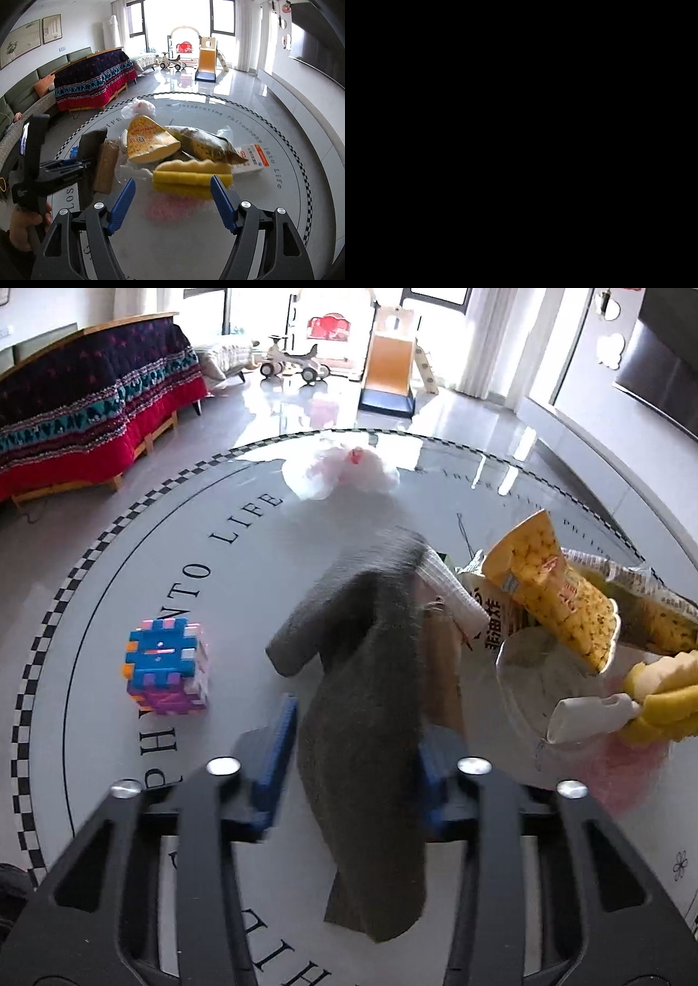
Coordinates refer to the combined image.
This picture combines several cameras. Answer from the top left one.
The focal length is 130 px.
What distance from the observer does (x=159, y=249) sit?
0.536 feet

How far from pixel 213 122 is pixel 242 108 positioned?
0.572 feet

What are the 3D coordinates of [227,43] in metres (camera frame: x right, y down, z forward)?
(1.316, -2.434, 2.266)

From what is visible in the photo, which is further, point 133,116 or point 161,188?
point 133,116

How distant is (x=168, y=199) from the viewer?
22.9 cm

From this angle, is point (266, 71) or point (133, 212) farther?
point (266, 71)

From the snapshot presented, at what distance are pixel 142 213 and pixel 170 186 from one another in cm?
9.5

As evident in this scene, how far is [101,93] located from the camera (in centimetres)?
113.5

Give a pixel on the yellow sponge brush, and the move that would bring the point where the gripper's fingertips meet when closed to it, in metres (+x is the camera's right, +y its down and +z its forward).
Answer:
(192, 179), offset (0.023, 0.005, 0.029)

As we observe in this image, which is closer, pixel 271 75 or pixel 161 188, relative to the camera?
pixel 161 188

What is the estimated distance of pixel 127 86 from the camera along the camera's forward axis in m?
1.817

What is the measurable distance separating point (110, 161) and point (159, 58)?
9.678 ft

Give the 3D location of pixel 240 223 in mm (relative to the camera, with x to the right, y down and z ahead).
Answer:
(38, 44, 58)

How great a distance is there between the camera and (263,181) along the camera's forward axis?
23.7 cm

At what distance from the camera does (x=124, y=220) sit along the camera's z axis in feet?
0.653

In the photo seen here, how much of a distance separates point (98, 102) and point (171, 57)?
78.63 inches

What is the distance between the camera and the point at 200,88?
1.655 m

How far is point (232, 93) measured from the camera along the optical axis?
1.580 metres
